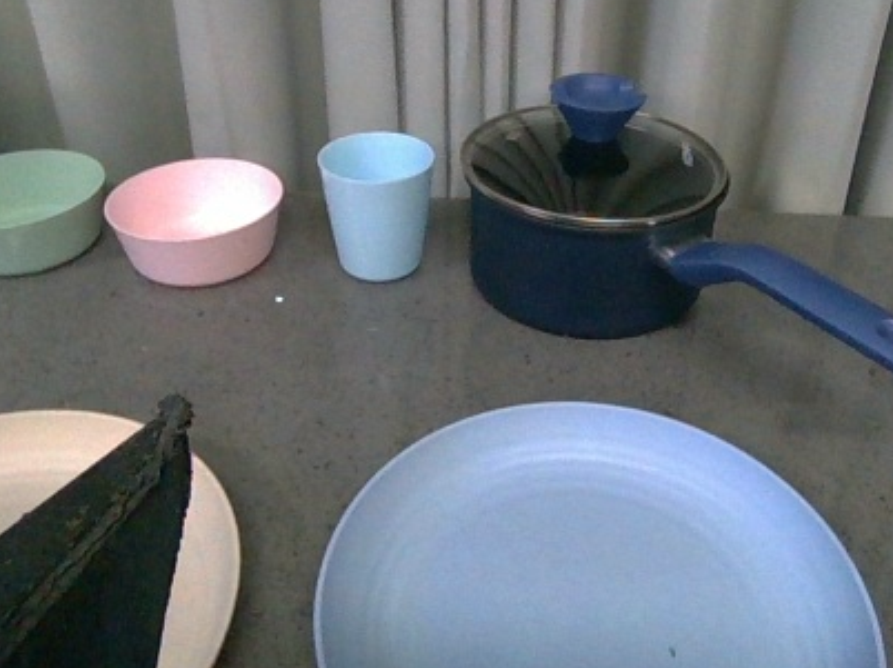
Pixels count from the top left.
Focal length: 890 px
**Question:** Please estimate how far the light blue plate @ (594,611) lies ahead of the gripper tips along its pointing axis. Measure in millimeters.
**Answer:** Moving straight along its axis, the tool tip reaches the level of the light blue plate @ (594,611) after 171 mm.

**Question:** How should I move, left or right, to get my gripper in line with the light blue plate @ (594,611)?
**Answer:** Aligning the TCP with the light blue plate @ (594,611) requires a shift to the right.

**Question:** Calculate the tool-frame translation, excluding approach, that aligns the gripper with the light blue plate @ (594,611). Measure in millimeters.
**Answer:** In the gripper frame, pointing the fingers straight at the light blue plate @ (594,611) calls for a shift of 43 mm right and 255 mm down.

